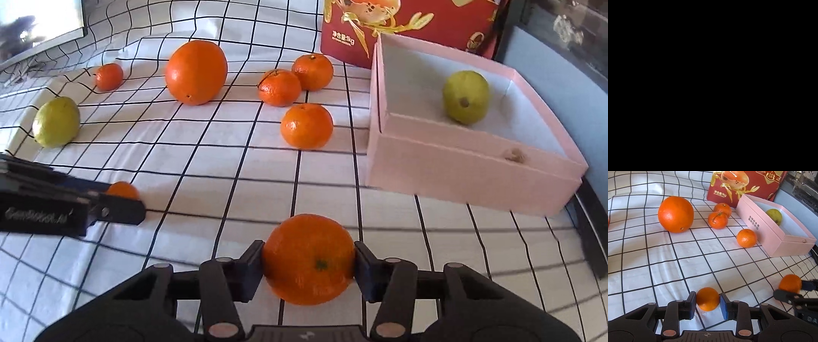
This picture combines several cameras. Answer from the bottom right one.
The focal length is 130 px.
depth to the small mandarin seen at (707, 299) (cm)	14
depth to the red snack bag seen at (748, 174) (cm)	32
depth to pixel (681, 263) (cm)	20
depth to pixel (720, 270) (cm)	21
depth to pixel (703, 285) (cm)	18
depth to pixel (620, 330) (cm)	5
